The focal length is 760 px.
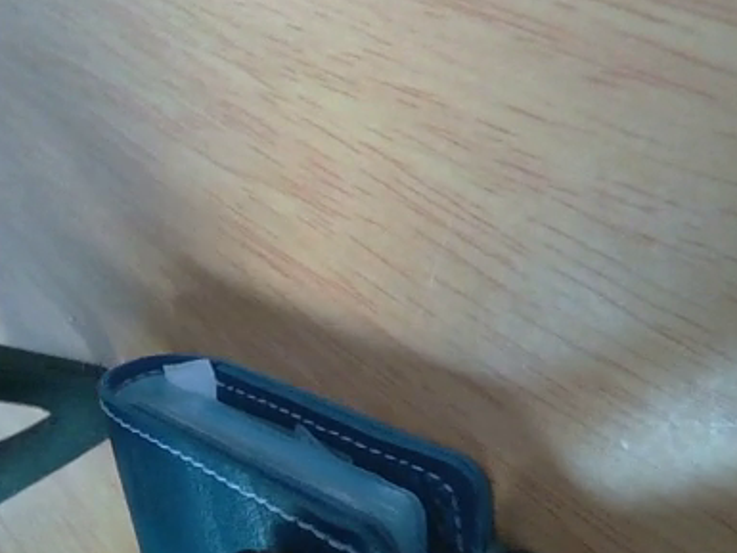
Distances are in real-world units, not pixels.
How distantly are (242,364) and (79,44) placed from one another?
0.066m

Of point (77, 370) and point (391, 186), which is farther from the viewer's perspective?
point (77, 370)

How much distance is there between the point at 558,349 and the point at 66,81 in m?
0.114

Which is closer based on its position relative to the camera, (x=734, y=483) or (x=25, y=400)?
(x=734, y=483)

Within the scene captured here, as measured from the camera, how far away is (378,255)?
9.6cm

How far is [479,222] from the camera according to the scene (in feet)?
0.271

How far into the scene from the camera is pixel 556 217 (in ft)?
0.247

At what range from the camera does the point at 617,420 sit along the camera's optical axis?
76 mm

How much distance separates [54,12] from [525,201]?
0.109 m

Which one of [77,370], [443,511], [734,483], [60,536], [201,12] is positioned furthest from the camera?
[60,536]

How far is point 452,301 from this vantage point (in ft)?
0.291

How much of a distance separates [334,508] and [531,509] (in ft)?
0.077

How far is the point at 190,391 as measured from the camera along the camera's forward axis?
4.72 inches

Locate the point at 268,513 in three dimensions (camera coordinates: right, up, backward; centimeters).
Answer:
(-1.2, -2.9, -9.2)

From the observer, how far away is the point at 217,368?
0.123 m

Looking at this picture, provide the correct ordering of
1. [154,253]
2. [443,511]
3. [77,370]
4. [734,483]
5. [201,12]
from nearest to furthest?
[734,483], [443,511], [201,12], [154,253], [77,370]

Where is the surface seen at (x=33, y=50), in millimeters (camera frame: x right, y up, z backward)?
(-68, 46, -156)

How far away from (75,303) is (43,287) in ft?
0.064

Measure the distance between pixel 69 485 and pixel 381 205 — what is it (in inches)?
6.81

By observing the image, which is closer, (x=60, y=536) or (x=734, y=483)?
(x=734, y=483)

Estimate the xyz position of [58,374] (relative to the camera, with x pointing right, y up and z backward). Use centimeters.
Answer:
(-6.7, -2.1, -16.2)

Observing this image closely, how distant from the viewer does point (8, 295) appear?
0.214 meters

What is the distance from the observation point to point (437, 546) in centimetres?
9.0
